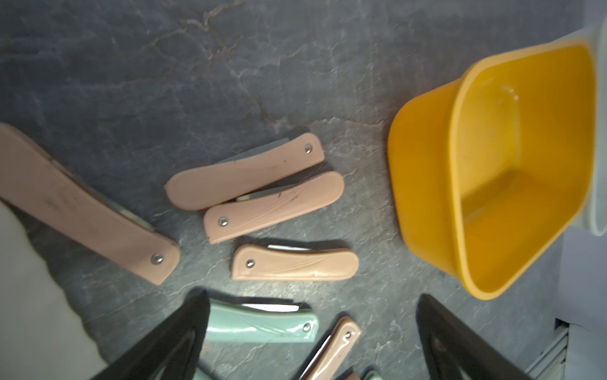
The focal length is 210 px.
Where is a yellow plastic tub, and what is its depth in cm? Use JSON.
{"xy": [492, 140], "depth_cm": 25.4}
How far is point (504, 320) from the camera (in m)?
0.322
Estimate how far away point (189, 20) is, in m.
0.121
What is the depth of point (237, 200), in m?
0.136
